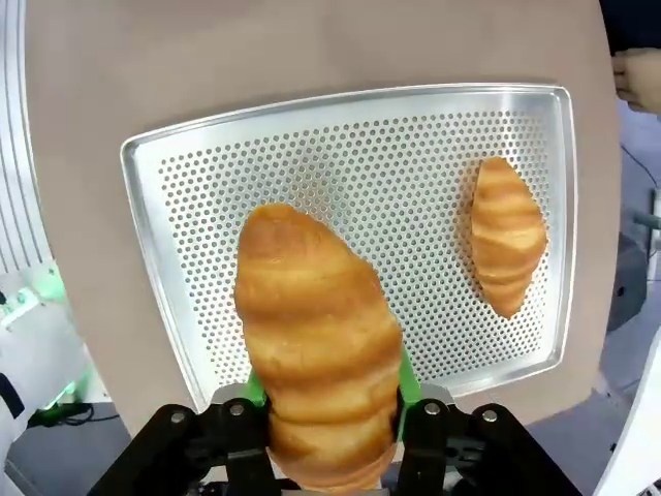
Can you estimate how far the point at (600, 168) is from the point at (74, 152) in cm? 51.8
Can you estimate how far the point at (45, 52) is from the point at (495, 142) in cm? 43.2
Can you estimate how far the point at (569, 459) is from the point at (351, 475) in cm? 242.5
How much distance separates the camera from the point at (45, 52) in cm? 24.1
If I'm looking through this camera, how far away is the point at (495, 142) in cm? 30.0
